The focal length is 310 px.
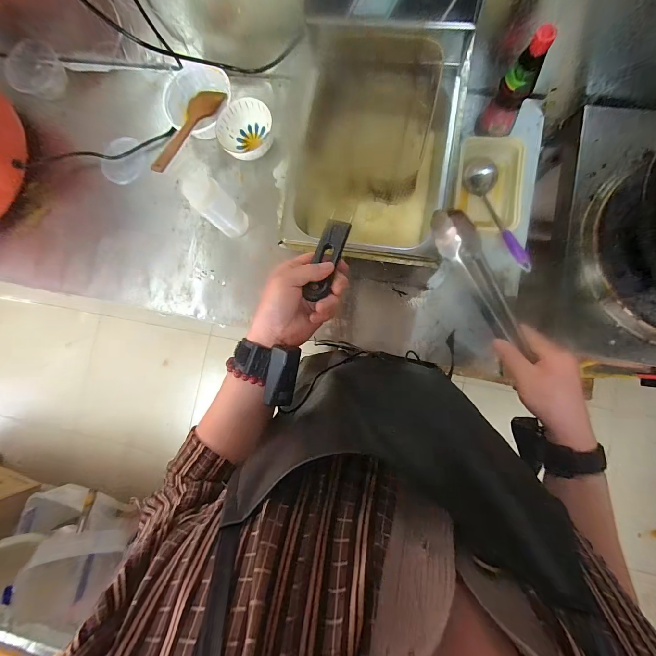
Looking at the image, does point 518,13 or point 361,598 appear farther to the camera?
point 518,13

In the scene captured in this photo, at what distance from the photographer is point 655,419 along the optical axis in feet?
4.407

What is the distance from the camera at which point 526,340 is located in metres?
0.408

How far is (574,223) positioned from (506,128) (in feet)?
0.798

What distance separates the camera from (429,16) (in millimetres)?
463

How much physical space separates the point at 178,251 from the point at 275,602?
0.764 m

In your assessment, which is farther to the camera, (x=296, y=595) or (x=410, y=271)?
(x=410, y=271)

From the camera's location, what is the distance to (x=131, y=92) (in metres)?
0.861

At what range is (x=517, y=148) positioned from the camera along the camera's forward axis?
2.035 ft

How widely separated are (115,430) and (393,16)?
6.328ft

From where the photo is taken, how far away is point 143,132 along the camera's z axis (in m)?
0.909

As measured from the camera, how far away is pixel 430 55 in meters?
0.495

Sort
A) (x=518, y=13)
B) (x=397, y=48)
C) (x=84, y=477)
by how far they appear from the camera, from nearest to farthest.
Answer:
(x=397, y=48)
(x=518, y=13)
(x=84, y=477)

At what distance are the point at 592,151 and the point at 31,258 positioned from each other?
4.526ft

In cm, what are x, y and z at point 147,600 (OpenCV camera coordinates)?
(-10.5, 15.9, 18.1)

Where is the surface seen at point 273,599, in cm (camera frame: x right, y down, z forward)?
(-2.7, 13.6, 15.5)

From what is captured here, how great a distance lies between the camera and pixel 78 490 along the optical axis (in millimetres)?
1413

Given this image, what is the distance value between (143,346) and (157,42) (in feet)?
4.479

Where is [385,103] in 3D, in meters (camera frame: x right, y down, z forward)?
(0.103, -0.401, 0.554)

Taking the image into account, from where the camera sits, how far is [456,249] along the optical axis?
0.429 meters

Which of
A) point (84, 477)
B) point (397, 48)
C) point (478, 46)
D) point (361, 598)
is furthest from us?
point (84, 477)

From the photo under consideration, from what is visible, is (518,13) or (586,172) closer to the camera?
(518,13)

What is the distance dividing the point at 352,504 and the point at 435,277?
54.8 centimetres
